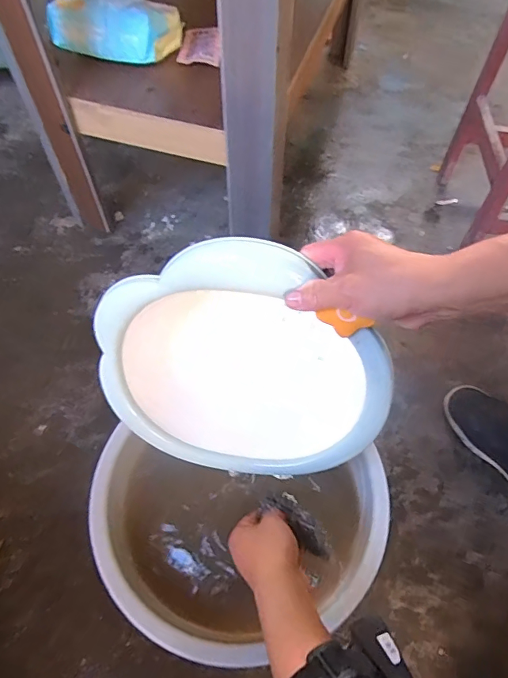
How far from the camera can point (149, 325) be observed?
575 mm

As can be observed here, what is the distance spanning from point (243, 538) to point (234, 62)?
62.2 cm

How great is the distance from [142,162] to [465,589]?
1.069 metres

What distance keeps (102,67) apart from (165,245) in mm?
334

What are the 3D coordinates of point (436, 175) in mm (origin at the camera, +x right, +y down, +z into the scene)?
(430, -383, 1075)

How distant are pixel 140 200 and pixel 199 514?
2.401 feet

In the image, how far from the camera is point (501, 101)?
1241mm

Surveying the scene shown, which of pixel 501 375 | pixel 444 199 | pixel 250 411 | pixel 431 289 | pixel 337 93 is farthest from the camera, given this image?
pixel 337 93

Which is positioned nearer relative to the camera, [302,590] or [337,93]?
[302,590]

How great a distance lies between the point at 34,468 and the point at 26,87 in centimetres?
63.9

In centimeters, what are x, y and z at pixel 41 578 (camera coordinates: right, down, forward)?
(-31.6, 35.7, 68.4)

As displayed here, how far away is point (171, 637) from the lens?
51.5 cm

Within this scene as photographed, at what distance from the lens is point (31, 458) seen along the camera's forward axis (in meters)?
0.775

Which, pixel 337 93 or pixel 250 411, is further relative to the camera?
pixel 337 93

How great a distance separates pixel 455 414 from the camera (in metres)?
0.810

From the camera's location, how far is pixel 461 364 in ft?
2.846

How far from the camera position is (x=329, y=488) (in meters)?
0.630

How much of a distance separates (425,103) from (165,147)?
2.666 feet

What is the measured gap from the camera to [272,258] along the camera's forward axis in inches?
16.82

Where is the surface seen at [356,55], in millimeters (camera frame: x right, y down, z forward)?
(291, -804, 1314)

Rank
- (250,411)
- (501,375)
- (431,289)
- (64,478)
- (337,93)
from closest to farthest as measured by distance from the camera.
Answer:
(431,289), (250,411), (64,478), (501,375), (337,93)

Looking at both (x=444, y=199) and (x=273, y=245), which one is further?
(x=444, y=199)

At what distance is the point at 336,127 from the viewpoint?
118.7 centimetres
